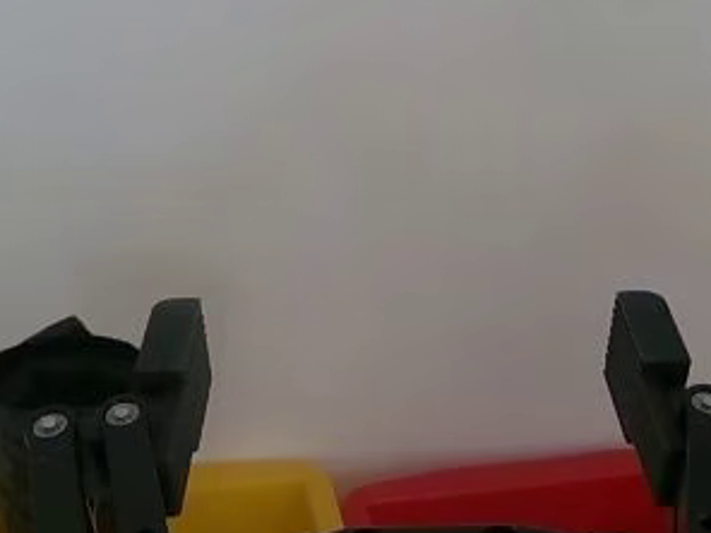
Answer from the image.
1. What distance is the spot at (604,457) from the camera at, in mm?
416 mm
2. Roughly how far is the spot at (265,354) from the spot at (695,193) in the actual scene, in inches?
7.0 in
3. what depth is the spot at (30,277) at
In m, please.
0.335 m
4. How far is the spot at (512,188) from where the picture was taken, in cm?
34.1 cm
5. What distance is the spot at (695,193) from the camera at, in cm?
36.5 cm
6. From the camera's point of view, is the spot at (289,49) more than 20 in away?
no
